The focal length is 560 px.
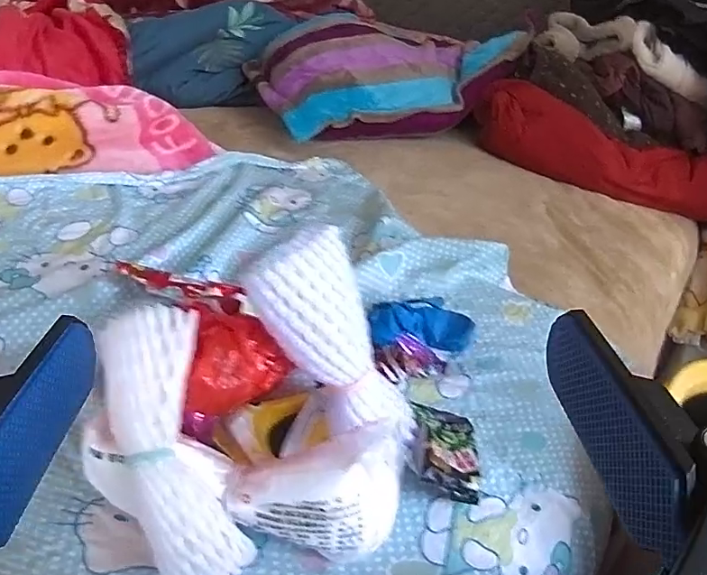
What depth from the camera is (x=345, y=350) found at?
11.10 inches

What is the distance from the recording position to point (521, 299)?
52.2 centimetres

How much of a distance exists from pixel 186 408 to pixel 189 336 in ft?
0.141

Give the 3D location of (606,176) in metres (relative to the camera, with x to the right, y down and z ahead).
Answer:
(0.442, -0.174, 0.881)

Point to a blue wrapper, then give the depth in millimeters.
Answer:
(418,320), 448 millimeters

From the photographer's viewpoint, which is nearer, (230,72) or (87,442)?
(87,442)

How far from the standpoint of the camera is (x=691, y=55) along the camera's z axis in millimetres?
887

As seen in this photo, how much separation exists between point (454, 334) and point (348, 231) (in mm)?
186

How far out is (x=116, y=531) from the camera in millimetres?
255

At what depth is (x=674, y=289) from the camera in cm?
75.0

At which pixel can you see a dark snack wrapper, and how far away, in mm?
(445, 452), 322 mm

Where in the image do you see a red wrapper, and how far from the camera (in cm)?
(233, 367), 27.0 cm

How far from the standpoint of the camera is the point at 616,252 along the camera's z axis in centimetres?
70.8

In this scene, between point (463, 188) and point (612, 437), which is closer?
point (612, 437)

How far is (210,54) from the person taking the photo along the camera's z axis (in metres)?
0.903

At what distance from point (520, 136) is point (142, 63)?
659mm

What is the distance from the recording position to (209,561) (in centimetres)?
22.7

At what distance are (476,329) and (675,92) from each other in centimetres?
80.8

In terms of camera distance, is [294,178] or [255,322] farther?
[294,178]

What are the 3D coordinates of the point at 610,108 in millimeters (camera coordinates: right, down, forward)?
(509, -324, 960)
